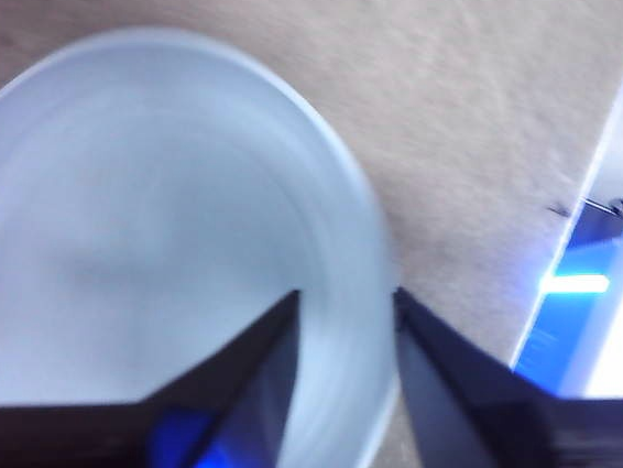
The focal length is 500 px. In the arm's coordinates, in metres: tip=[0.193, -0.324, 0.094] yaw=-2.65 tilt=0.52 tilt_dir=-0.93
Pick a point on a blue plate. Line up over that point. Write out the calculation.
Blue plate: at (153, 248)
Spot straight below the gripper: (368, 307)
Offset right in the image ≈ -0.088 m
Offset up in the image ≈ 0.026 m
Image right, in the arm's axes = (cos(yaw), sin(yaw)) = (cos(-2.65), sin(-2.65)) = (-0.882, -0.472)
Image up, in the arm's axes = (-sin(yaw), cos(yaw)) = (0.472, -0.882)
Move = offset right × image right + offset up × image up = -0.088 × (-0.882, -0.472) + 0.026 × (0.472, -0.882) = (0.090, 0.019) m
Target = tip + move = (0.193, -0.324) + (0.090, 0.019) = (0.283, -0.305) m
Distance to move = √(0.090² + 0.019²) = 0.092 m
Lined up already (within 0.02 m)? 0.092 ≥ 0.02, so no
